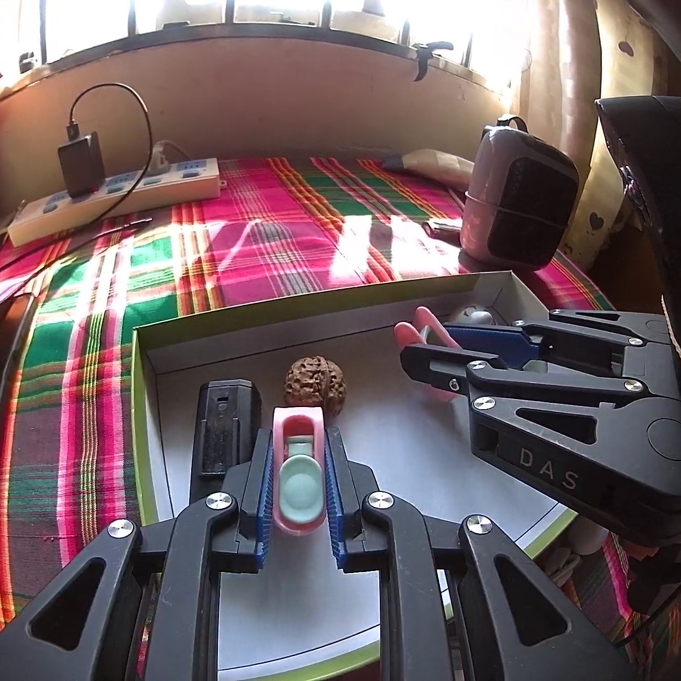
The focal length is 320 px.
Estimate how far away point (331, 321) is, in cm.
16.8
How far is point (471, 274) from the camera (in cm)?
17.8
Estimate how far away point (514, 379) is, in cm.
9.0
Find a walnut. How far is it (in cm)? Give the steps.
Location: (316, 385)
Endpoints: (285, 375), (345, 393)
Apparent span = √((345 - 285)² + (393 - 375)²) = 63 px
True span ≈ 2.7 cm
Depth = focal length · true span / apparent span = 320 · 2.7 / 63 = 13.7 cm
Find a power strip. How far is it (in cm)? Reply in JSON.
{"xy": [114, 202], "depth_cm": 26.0}
